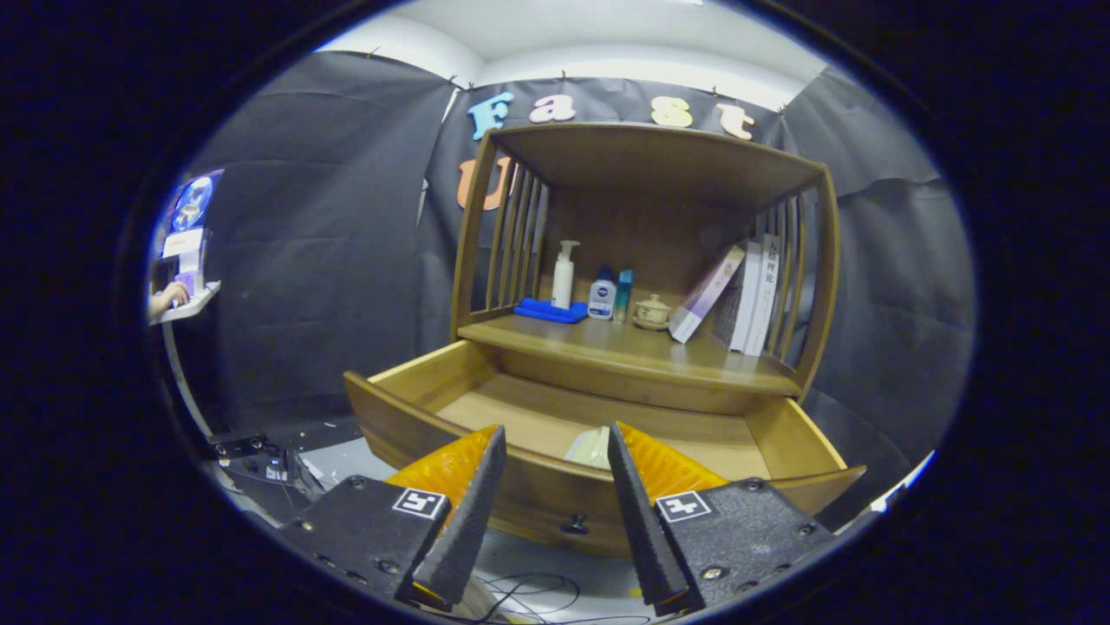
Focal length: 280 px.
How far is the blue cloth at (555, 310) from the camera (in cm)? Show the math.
Physical size: about 16.0 cm
Edge pixels: (514, 307), (586, 313)
Size in the image = sqrt((586 - 514)^2 + (313 - 307)^2) = 72 px
Distance = focal length * physical size / size in the image = 280 * 16.0 / 72 = 62.2 cm
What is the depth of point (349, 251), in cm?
80.5
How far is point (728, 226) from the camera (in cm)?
57.4
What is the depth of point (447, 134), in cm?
98.6
